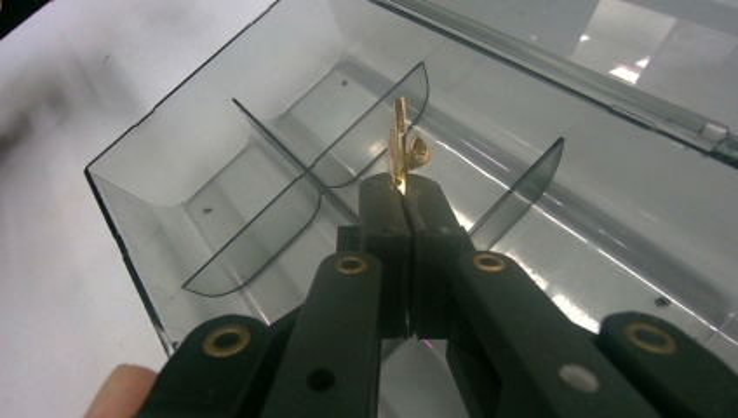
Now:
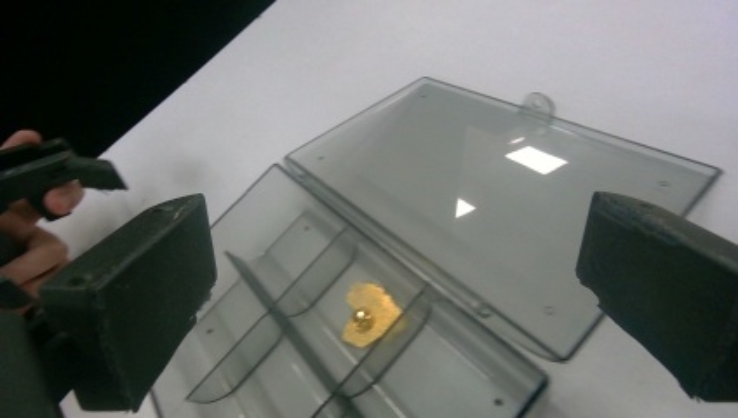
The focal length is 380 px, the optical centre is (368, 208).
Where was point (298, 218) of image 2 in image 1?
[331, 71]
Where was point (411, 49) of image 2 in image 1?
out of view
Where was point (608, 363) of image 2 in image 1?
out of view
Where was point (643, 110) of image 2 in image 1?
out of view
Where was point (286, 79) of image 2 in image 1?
out of view
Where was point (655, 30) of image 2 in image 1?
out of view
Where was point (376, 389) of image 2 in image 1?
hidden
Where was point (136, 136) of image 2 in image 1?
out of view
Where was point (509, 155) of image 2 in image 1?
out of view
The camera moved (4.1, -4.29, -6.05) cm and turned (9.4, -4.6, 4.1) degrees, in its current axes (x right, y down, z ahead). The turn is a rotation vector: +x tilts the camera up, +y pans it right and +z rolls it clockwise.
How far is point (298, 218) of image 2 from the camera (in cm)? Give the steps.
Match in image 1: (331, 71)
Lens distortion: small
Without the rotation = (331, 71) rotated by (-9.4, 4.6, -4.1) degrees = (356, 140)
Disparity in y = 140 - 218 = -78 px
Pixels from centre = 140 - 208 = -68 px
Depth = (focal length · move down - pixels from centre · move ahead) / disparity = (380 · (-4.29) - (-68) · (-6.05)) / (-78) = (-1630.2 - 411.4) / (-78) = -2041.6 / (-78) = 26.2 cm
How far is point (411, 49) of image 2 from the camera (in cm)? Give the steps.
Match in image 1: out of view, so can't triangulate
Depth by eye ≈ 31.4 cm
